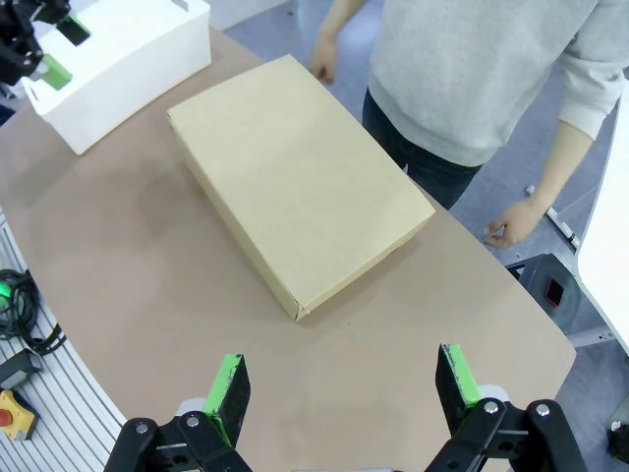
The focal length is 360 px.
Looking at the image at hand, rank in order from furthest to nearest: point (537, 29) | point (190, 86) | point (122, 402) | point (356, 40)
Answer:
point (356, 40), point (190, 86), point (122, 402), point (537, 29)

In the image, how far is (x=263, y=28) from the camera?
81.70 inches

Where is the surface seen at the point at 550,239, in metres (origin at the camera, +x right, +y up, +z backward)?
(1.269, 0.024, -1.617)

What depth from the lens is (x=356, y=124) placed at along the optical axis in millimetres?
475

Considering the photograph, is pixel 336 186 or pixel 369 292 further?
pixel 369 292

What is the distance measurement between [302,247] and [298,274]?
3.3 centimetres

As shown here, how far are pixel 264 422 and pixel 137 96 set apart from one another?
0.592 metres

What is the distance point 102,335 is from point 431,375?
498 millimetres

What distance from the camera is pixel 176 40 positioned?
1.726ft

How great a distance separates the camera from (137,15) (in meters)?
0.600

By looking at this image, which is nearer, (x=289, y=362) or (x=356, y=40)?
(x=289, y=362)

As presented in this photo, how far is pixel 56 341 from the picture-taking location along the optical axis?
554 mm

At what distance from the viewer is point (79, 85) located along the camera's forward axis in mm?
437

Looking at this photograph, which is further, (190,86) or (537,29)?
(190,86)

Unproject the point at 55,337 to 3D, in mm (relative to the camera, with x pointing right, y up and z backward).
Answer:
(-508, -184, -554)

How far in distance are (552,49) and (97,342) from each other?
0.795 m

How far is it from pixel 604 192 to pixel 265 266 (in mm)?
795

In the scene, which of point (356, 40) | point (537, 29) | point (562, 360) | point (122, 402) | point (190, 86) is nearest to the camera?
point (537, 29)

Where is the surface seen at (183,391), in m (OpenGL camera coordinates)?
(-0.183, -0.208, -0.449)

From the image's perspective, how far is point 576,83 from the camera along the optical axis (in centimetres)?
41.1

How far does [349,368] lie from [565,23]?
57.2cm

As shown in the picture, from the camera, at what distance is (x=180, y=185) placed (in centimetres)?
55.2

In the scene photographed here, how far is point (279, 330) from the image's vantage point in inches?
19.36
